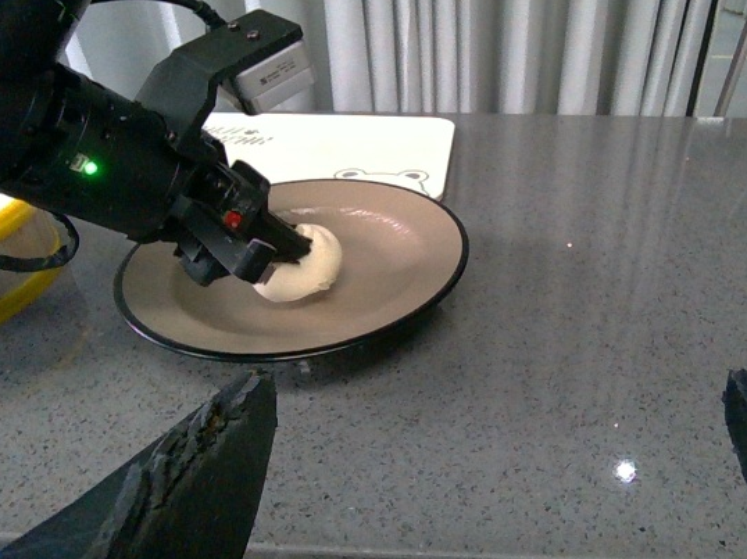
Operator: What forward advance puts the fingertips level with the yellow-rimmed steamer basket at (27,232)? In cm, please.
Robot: Approx. 27.3cm
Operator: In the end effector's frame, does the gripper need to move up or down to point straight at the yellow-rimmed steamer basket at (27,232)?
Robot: Down
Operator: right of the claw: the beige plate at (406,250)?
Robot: No
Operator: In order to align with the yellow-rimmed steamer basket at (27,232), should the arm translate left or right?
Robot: Left
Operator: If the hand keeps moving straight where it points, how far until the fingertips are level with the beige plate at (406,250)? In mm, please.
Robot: Approx. 276mm
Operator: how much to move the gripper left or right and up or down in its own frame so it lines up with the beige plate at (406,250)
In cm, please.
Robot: Left 3.5cm, down 12.5cm
